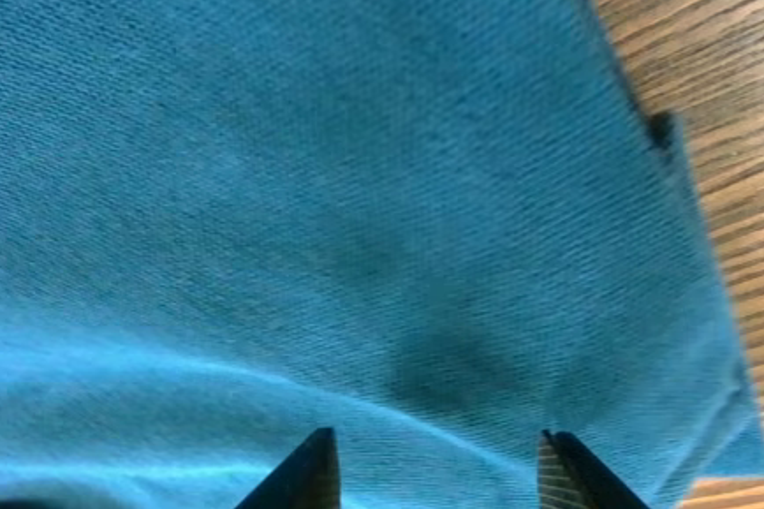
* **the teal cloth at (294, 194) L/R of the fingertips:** left
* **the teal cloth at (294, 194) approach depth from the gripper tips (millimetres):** 31
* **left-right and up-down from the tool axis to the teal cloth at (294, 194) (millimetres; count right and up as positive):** [-30, 35]
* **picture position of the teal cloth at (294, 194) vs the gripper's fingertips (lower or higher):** higher
